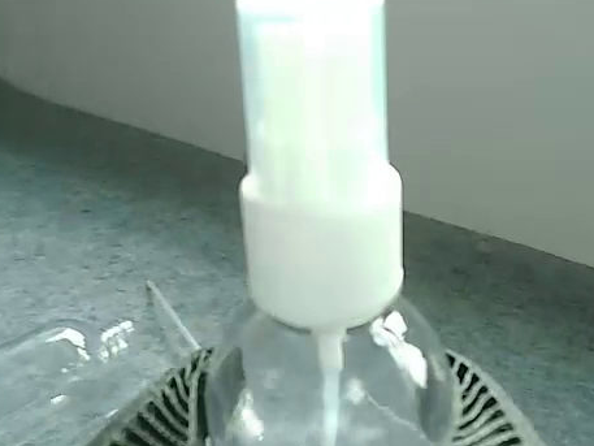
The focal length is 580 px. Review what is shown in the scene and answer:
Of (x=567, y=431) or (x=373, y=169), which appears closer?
(x=373, y=169)

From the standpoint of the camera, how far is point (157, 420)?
0.319 ft

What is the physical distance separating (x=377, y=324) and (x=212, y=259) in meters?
0.297

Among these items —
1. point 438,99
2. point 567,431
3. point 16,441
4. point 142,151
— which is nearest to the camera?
point 16,441

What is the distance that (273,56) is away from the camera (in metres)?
0.076

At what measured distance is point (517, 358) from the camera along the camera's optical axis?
1.057 feet

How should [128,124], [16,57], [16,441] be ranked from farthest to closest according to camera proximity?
1. [16,57]
2. [128,124]
3. [16,441]

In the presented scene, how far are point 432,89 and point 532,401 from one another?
0.799ft

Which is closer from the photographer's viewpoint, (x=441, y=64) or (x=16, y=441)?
(x=16, y=441)

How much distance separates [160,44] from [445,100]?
0.897ft

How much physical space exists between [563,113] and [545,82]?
2.5cm

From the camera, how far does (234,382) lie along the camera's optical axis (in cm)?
10.4

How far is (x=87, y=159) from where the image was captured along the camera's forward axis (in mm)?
512

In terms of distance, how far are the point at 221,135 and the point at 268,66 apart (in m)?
0.488

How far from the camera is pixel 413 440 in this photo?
99 millimetres

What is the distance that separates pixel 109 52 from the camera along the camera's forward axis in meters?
0.589

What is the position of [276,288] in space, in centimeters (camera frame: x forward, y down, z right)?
(9.0, 1.0, -0.3)

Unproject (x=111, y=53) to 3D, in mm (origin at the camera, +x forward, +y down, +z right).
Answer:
(589, -165, -181)

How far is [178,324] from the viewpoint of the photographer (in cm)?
32.3

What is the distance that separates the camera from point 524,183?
43.0cm

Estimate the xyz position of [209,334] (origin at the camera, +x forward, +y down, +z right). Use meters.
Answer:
(0.318, 0.061, -0.047)

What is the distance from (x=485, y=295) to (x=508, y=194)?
100mm

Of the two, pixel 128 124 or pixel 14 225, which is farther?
pixel 128 124
